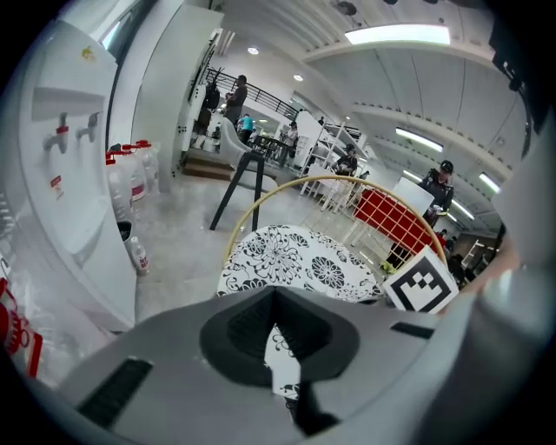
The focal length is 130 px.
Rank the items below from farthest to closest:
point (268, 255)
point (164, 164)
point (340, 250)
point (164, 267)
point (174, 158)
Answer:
point (174, 158)
point (164, 164)
point (164, 267)
point (340, 250)
point (268, 255)

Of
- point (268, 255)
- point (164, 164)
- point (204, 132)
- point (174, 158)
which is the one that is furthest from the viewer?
point (204, 132)

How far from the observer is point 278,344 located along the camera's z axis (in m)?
0.165

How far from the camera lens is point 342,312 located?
60 millimetres

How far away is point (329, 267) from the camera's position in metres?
0.350

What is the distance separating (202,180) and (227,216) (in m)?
0.929

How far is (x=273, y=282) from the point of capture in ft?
0.865

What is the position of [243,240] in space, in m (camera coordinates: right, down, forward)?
(-0.072, 0.040, 0.291)

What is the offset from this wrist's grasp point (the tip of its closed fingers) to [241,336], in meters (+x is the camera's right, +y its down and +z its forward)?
(-0.028, 0.015, -0.047)

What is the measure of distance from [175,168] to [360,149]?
14.163 ft

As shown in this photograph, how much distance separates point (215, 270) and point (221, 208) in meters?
0.415

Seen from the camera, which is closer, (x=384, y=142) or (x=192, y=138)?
(x=192, y=138)

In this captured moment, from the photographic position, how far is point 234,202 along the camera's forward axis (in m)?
1.435

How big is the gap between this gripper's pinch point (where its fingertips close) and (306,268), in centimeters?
24.2

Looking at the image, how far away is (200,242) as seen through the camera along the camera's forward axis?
0.812 metres

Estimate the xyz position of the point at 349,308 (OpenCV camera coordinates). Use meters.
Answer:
(0.044, 0.051, 0.064)

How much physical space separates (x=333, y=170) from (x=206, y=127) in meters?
2.862

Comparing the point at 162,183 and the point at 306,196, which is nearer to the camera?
the point at 162,183

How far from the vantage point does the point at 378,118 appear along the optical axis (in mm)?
2327

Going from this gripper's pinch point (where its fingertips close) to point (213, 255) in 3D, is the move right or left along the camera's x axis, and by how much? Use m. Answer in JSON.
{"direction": "left", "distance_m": 0.397}

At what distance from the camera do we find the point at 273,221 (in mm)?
1476

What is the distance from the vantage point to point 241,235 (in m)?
1.020

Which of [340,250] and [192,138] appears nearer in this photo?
[340,250]

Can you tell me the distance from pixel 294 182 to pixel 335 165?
2.850 metres

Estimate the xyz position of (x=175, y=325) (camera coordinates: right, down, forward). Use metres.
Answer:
(-0.048, 0.049, 0.043)

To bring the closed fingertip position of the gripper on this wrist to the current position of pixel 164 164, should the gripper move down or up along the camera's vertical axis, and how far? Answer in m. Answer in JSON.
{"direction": "up", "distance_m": 0.587}

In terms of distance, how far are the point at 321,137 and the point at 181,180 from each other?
133.36 inches
